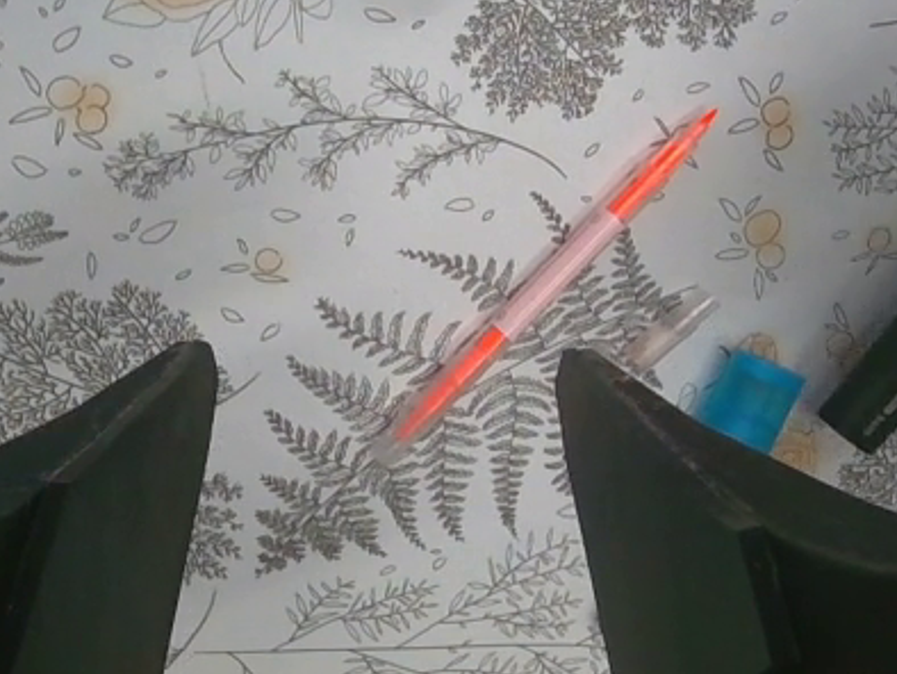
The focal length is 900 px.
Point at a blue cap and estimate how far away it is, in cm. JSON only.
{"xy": [752, 399], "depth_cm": 28.1}
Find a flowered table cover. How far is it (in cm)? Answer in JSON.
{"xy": [53, 96], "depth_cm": 24.2}
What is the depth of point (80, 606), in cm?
9.0
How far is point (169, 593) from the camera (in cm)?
12.6
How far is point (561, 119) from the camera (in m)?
0.27
